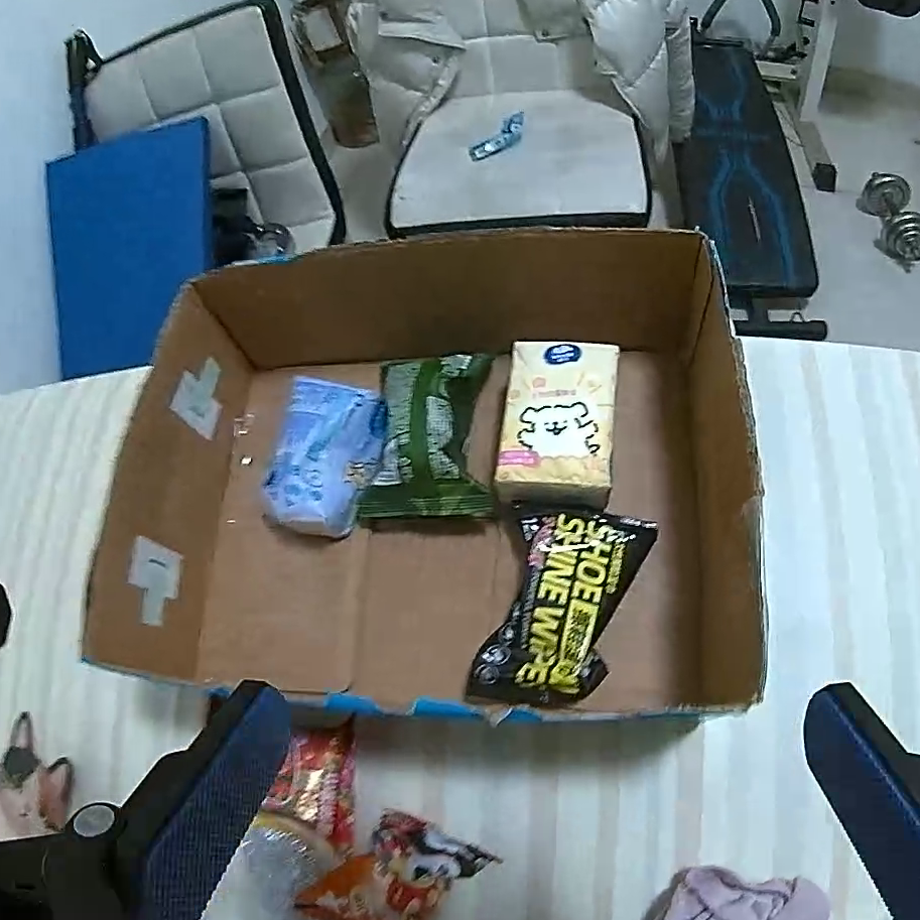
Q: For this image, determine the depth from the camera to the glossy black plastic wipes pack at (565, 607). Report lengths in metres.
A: Roughly 0.306 metres.
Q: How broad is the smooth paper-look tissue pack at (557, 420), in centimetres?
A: roughly 5.9 centimetres
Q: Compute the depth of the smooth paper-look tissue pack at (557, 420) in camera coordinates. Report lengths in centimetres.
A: I'd estimate 32.4 centimetres.
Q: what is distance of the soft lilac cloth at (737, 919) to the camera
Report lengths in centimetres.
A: Somewhere near 26.5 centimetres.
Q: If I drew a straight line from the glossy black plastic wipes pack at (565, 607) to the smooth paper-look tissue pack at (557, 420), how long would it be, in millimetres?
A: About 96 millimetres apart.
